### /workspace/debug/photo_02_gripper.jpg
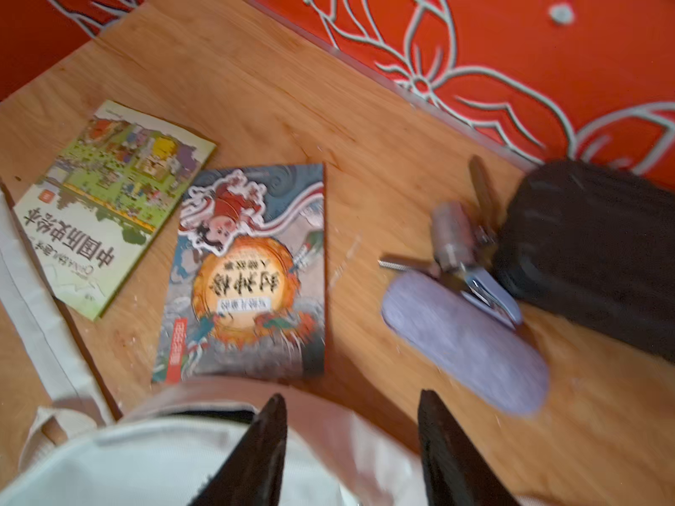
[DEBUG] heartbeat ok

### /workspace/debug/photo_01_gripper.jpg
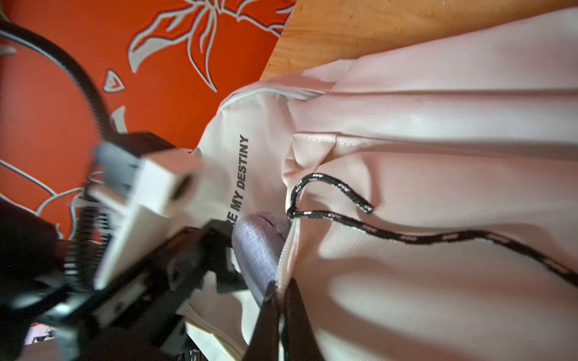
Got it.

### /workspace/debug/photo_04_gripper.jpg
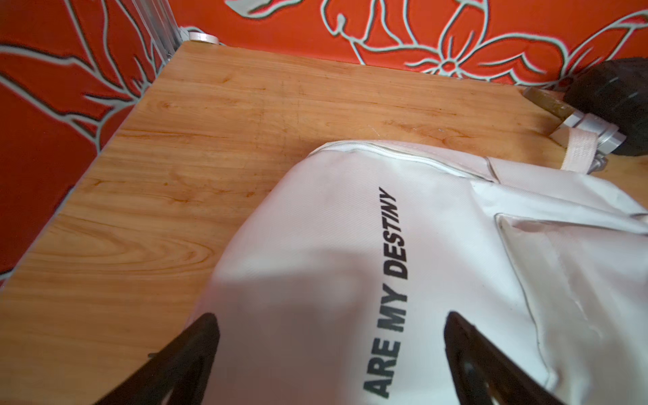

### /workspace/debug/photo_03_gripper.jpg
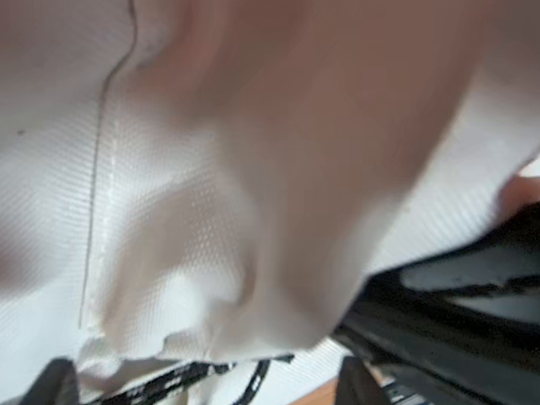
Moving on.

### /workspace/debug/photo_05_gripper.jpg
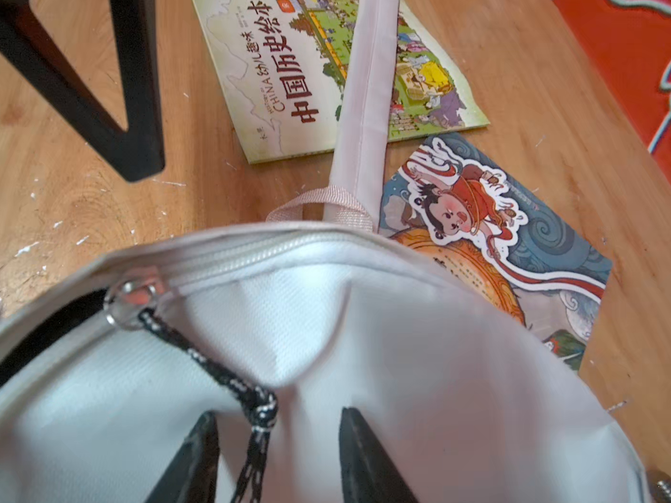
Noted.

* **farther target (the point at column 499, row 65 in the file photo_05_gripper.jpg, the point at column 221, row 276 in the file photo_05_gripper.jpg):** The point at column 499, row 65 in the file photo_05_gripper.jpg
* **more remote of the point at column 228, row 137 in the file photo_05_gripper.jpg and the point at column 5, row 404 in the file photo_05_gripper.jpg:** The point at column 228, row 137 in the file photo_05_gripper.jpg
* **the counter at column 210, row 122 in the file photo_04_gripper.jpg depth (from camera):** 302 mm
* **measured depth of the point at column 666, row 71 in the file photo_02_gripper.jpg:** 220 mm
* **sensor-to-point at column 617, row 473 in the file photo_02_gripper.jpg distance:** 241 mm
